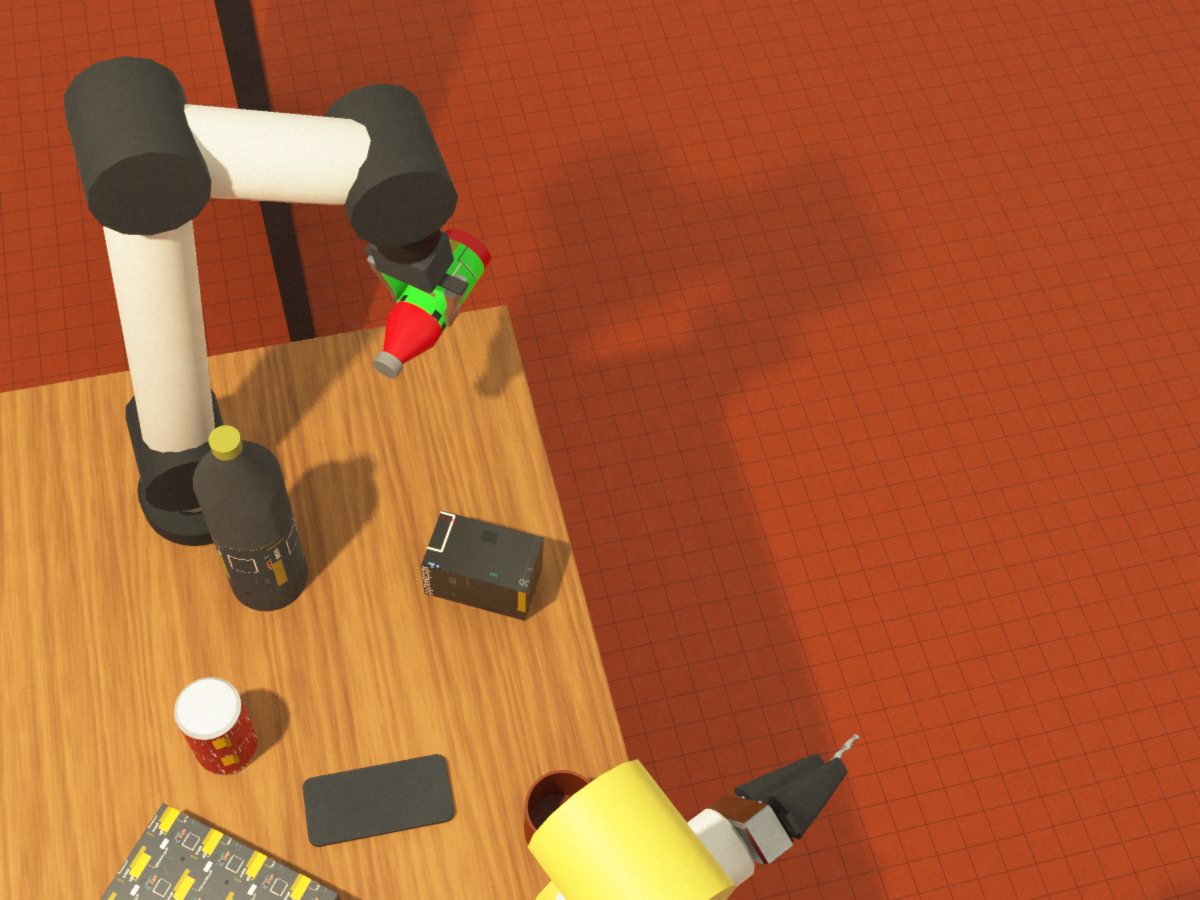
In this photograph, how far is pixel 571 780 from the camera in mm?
1551

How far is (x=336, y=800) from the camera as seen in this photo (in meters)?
1.577

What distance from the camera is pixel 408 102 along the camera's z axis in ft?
4.470

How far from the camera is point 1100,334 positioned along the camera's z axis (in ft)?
9.934

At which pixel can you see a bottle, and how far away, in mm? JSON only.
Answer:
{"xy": [251, 521], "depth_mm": 1503}

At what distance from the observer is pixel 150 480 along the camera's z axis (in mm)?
1592

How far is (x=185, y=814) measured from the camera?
1513 mm

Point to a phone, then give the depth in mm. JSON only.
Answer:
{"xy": [377, 800], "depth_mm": 1579}

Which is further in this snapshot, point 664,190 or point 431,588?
point 664,190

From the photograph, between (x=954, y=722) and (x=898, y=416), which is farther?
(x=898, y=416)

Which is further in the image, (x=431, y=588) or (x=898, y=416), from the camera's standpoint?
(x=898, y=416)

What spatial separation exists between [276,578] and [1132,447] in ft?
6.183

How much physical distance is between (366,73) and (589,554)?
1.258 metres

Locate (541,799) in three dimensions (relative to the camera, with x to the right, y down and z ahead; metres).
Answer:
(-0.062, 0.372, 1.591)

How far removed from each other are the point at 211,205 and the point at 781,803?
7.396ft

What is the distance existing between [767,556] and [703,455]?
0.778 feet

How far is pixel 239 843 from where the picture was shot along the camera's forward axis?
1501 millimetres

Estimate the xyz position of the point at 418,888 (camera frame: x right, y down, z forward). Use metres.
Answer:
(-0.188, 0.453, 1.544)

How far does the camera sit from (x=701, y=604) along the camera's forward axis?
8.800 ft
